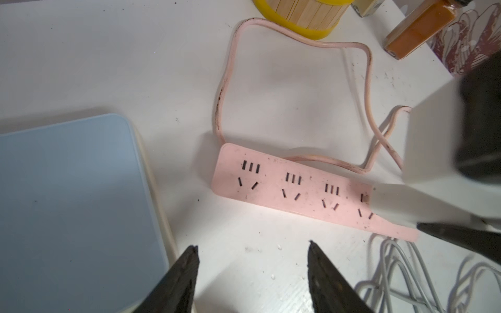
**Question:** Looking down the gripper's axis, how far ahead of the tips is the pink power strip at [293, 187] (millimetres)? Format: JSON
**Answer:** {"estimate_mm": 70}

**Question:** Operator check: the pink power strip at [293, 187] left or right of TCP? Format: JSON
**Answer:** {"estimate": "right"}

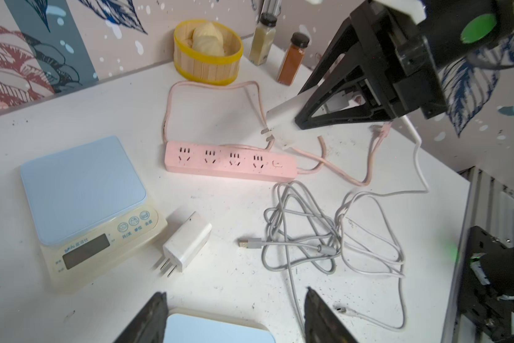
**Question:** Looking down the gripper's axis, how far ahead of the tips is the loose white charger plug at [188, 242] (millimetres)? Format: JSON
**Answer:** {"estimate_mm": 129}

**Question:** Operator check: the loose white charger plug at [188, 242] left or right of TCP? Format: JSON
**Answer:** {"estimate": "left"}

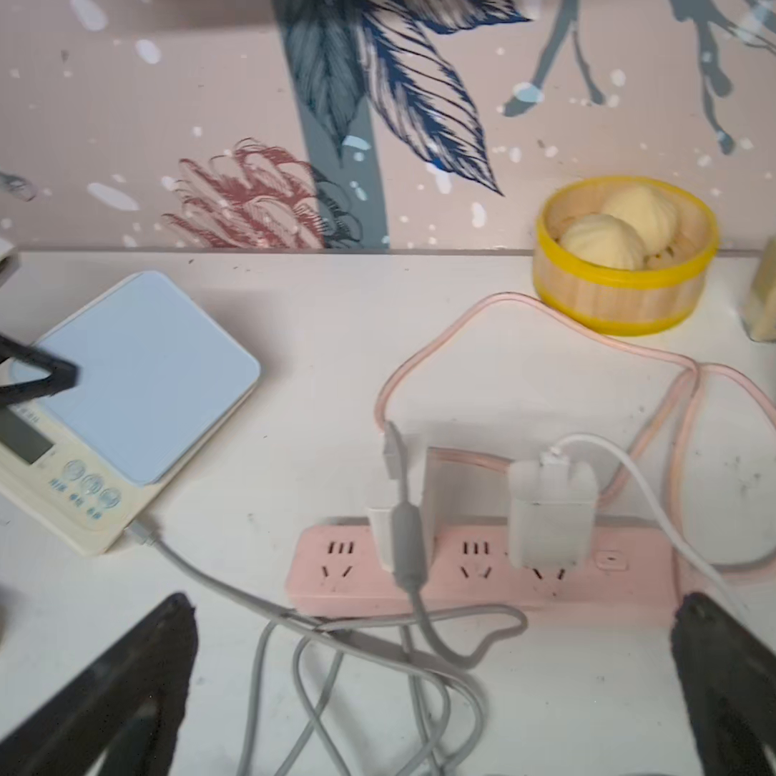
**Question:** Looking down the gripper's axis, how far ahead of the tips is the pink power strip at [485, 577] (millimetres)? Format: JSON
**Answer:** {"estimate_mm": 132}

**Question:** Operator check: the pink power strip at [485, 577] left or right of TCP? Format: JSON
**Answer:** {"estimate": "right"}

